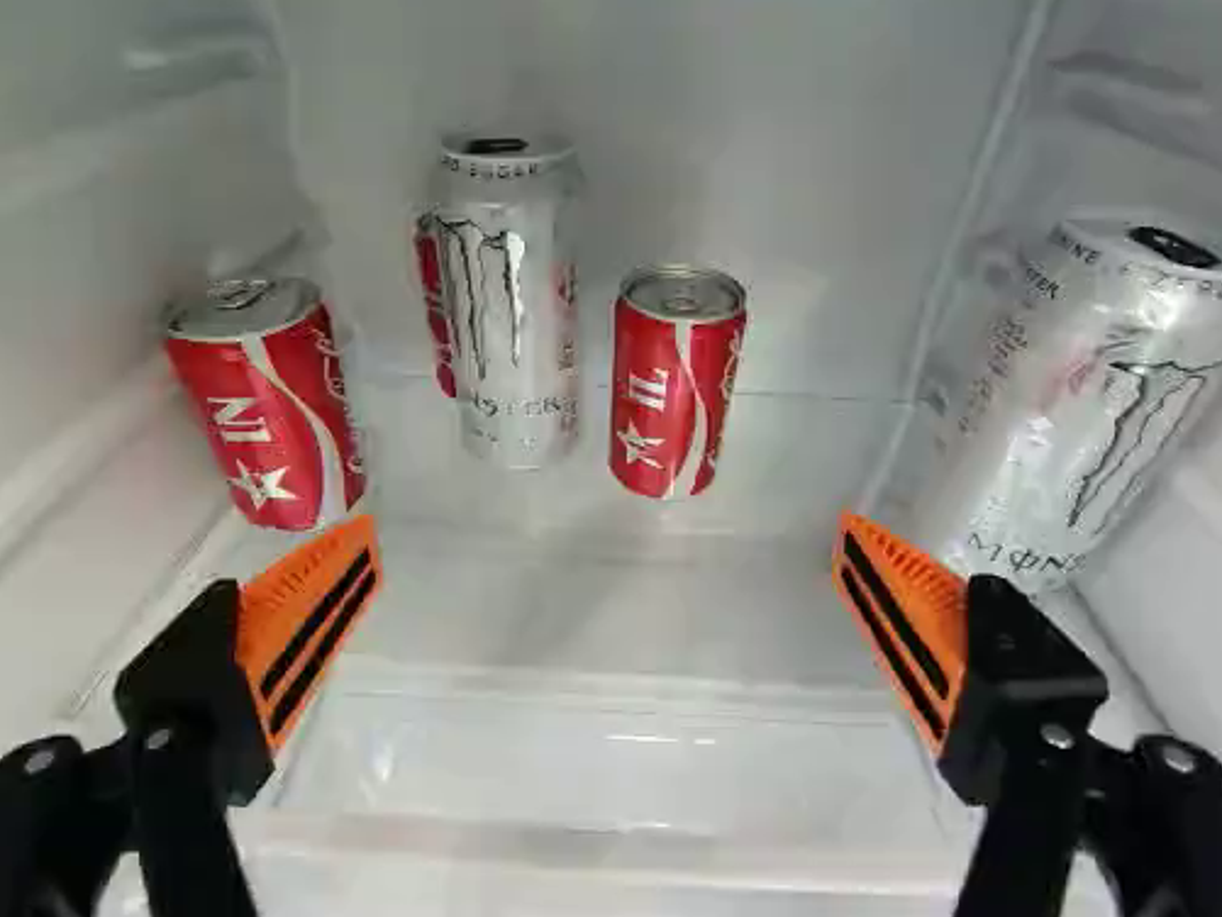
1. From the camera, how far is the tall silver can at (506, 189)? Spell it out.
twenty-two centimetres
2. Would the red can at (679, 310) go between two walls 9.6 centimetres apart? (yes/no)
yes
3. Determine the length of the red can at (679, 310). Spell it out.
eleven centimetres
